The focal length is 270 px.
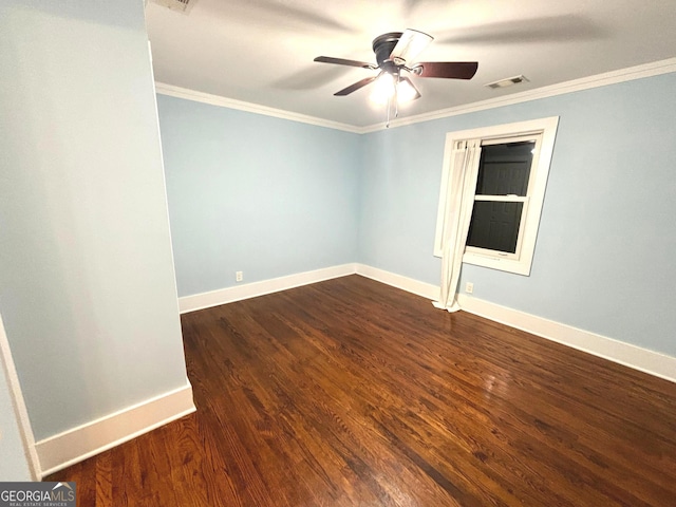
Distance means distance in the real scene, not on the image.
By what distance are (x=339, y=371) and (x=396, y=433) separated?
0.66m

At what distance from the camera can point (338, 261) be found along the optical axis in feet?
14.9

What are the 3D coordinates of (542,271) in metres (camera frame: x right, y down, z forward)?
(2.07, 0.19, 2.71)

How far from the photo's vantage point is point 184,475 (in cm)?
134

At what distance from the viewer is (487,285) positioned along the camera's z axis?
3.13m

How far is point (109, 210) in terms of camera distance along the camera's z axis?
133 cm

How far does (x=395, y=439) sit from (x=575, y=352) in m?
2.09

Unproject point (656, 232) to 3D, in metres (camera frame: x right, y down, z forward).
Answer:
(2.52, -0.16, 2.11)

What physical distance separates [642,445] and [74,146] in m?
3.42

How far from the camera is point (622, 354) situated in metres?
2.32

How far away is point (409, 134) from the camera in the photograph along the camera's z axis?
367cm

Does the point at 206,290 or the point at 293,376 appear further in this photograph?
the point at 206,290

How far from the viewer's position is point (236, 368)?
2.17 meters

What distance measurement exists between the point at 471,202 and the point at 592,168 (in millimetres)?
1021

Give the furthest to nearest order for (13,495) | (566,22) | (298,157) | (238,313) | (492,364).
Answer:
1. (298,157)
2. (238,313)
3. (492,364)
4. (566,22)
5. (13,495)

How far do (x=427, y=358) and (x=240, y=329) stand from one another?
6.08 feet

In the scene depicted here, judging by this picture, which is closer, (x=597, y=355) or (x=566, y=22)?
(x=566, y=22)

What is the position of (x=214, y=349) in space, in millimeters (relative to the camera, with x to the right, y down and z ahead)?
(-1109, 861, 2406)

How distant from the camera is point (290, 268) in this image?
3959 millimetres

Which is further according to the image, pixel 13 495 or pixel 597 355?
pixel 597 355

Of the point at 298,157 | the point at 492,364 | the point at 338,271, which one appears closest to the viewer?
the point at 492,364

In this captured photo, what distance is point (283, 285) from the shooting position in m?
3.90

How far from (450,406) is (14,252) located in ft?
8.23
